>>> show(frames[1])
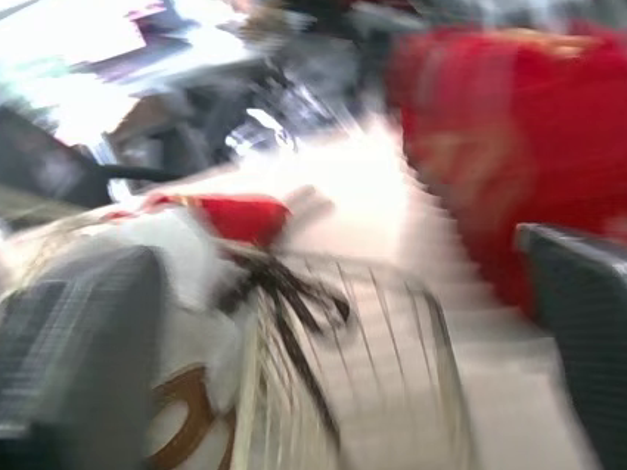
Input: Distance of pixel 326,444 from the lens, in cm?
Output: The depth is 29.8 cm.
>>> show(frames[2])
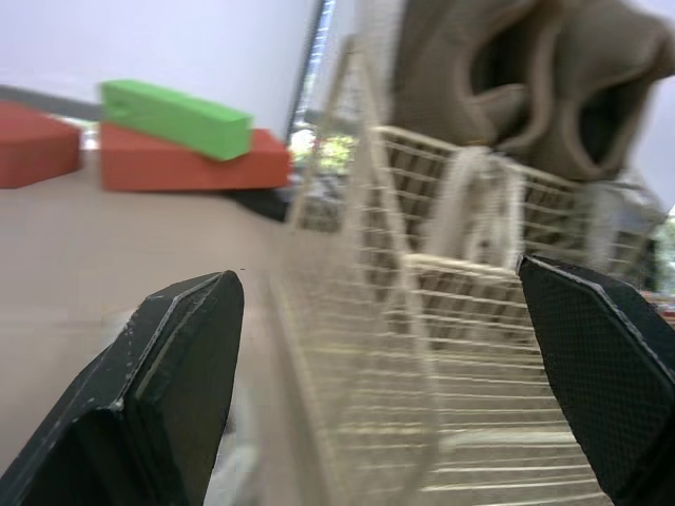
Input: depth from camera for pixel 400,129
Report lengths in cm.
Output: I'd estimate 22.9 cm.
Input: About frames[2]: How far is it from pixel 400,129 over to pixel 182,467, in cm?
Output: They're about 20.3 cm apart.
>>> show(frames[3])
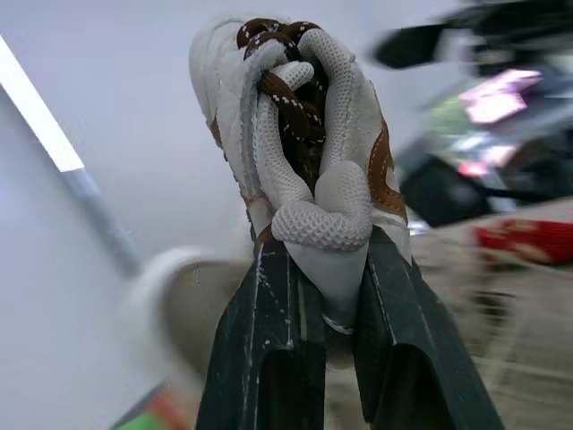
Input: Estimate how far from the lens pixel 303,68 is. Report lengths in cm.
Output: Close to 8.2 cm.
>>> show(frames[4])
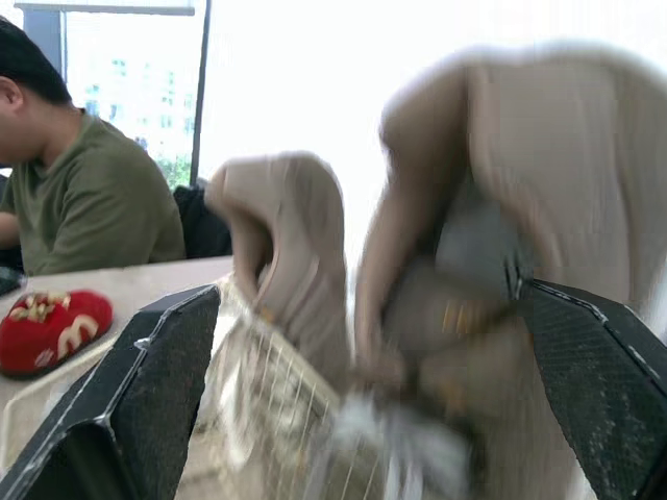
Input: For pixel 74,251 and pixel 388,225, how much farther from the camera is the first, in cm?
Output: 64.3 cm behind.
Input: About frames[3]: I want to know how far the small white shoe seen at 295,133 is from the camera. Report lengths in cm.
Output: It's about 8.0 cm away.
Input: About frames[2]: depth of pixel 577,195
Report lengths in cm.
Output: Approximately 25.9 cm.
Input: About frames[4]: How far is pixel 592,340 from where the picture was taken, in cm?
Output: It's roughly 7.2 cm from the lens.
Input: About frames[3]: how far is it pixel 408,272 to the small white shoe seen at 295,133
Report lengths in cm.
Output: Approximately 3.9 cm.
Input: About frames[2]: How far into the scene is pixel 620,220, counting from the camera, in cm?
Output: I'd say 24.6 cm.
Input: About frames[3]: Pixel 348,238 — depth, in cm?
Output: 6.4 cm from the camera.
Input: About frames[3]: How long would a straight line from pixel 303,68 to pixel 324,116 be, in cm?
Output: Best guess: 1.2 cm.
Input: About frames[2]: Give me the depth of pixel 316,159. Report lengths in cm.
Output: 28.1 cm from the camera.
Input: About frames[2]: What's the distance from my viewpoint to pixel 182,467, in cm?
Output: I'd estimate 6.2 cm.
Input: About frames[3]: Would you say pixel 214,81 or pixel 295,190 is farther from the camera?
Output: My answer is pixel 214,81.
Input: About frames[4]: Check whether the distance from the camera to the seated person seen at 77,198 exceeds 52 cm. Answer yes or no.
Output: yes
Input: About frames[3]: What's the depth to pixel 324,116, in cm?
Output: 8.4 cm or so.
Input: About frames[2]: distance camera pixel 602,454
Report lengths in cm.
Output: I'd say 6.8 cm.
